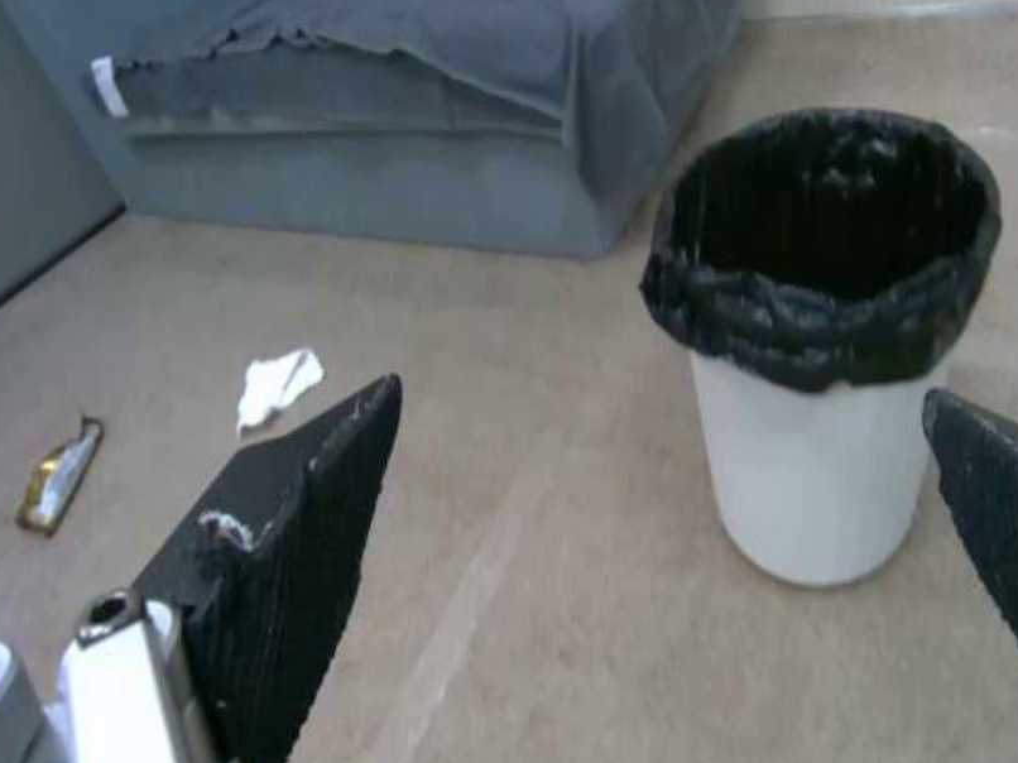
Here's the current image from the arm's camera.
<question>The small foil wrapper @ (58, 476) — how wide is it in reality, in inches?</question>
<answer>Maybe 2.6 inches.</answer>
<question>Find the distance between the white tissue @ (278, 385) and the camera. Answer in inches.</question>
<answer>38.4 inches, roughly.</answer>
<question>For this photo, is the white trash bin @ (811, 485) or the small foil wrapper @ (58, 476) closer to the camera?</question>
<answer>The white trash bin is closest.</answer>
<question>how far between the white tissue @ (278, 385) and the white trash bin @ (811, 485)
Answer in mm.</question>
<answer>Around 819 millimetres, point to point.</answer>
